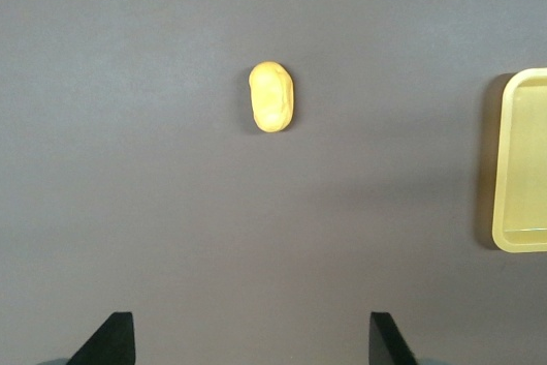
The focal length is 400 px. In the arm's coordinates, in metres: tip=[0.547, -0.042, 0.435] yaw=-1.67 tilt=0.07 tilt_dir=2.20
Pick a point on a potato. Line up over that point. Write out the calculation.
Potato: at (272, 98)
Going straight down, the gripper lands at: (285, 190)
Gap right in the picture ≈ -0.012 m
Gap up in the picture ≈ 0.128 m
Picture right, in the arm's axes = (cos(yaw), sin(yaw)) = (cos(-1.67), sin(-1.67)) = (-0.099, -0.995)
Picture up, in the arm's axes = (-sin(yaw), cos(yaw)) = (0.995, -0.099)
Move = gap right · picture right + gap up · picture up = -0.012 · (-0.099, -0.995) + 0.128 · (0.995, -0.099) = (0.129, -0.001) m
Target = tip + move = (0.547, -0.042) + (0.129, -0.001) = (0.676, -0.043) m
Length of the move = √(0.129² + (-0.001)²) = 0.129 m
Already lined up (within 0.02 m)? 0.129 ≥ 0.02, so no
